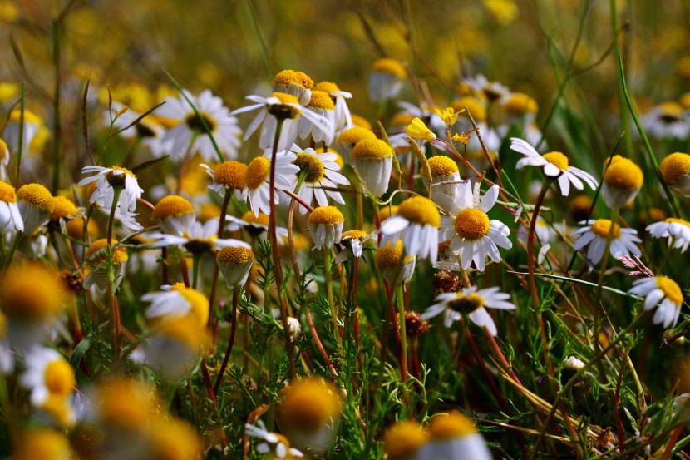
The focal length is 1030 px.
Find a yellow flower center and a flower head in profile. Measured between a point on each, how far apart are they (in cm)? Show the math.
Yellow flower center: pixel (310, 405), depth ≈ 19.8 cm
Flower head in profile: pixel (553, 166), depth ≈ 27.1 cm
Gap across the image ≈ 8.0 cm
Depth gap = 27.1 − 19.8 = 7.3 cm
Distance = √(gap across the image² + depth gap²) = √(8.0² + 7.3²) = 10.8 cm
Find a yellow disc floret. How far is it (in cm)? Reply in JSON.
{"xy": [623, 175], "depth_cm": 23.8}
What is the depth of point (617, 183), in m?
0.238
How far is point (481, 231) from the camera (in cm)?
26.9
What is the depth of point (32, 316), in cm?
18.7
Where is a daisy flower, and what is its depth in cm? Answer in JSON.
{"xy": [197, 239], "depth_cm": 24.5}
